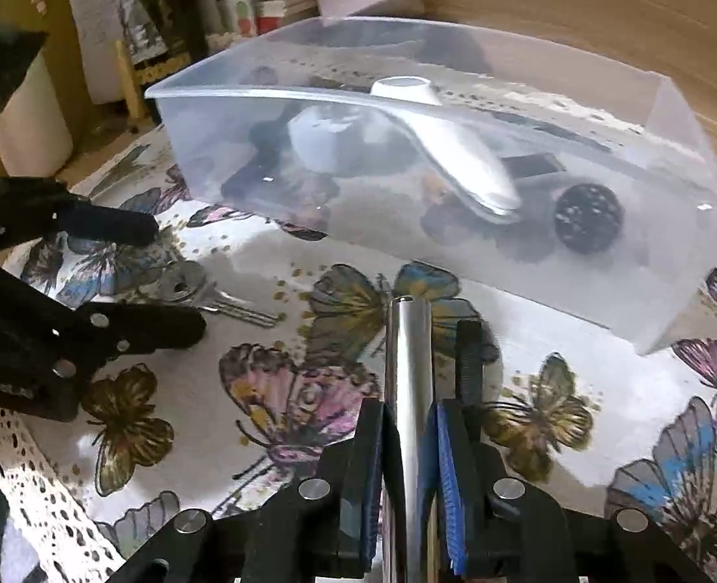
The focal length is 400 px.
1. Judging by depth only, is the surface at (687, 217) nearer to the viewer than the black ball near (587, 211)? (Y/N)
Y
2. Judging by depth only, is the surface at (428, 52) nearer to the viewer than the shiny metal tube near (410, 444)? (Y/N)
N
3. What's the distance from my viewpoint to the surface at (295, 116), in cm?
14.3 centimeters
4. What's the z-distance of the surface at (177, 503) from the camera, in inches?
4.4 inches
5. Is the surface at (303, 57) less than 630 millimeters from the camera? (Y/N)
Y
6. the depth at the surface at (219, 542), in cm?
6.6 centimeters
